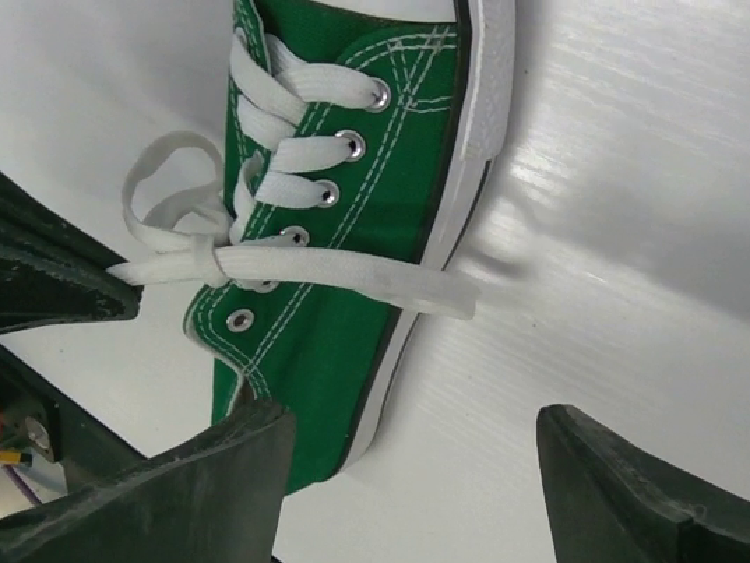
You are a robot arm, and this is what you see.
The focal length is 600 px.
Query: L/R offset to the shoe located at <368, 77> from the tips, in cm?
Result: Left by 1.3 cm
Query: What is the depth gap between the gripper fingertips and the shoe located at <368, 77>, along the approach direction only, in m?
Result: 0.081 m
